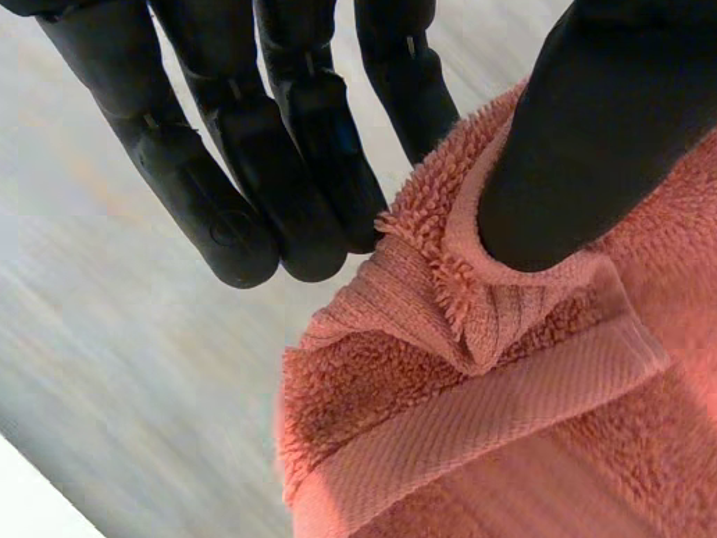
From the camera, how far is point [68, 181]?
53.7 centimeters.
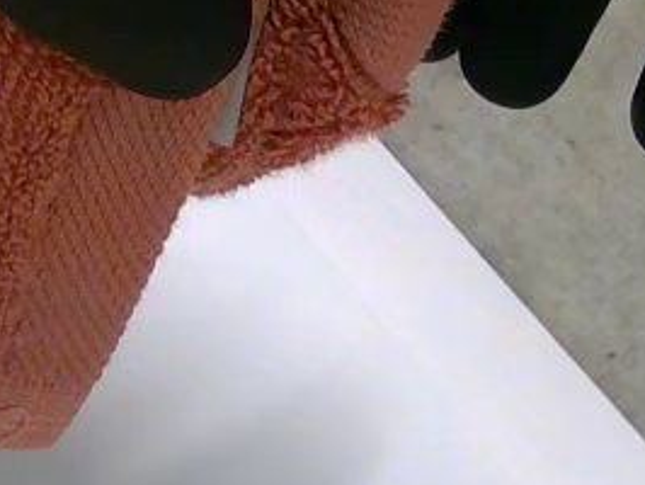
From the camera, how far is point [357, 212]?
48.8 centimeters.
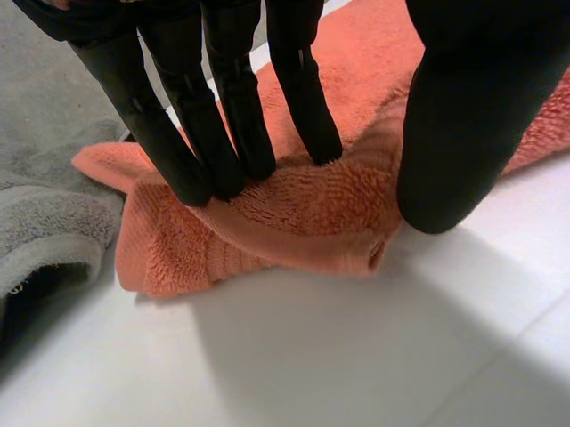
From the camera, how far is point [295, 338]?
11.7 centimeters.
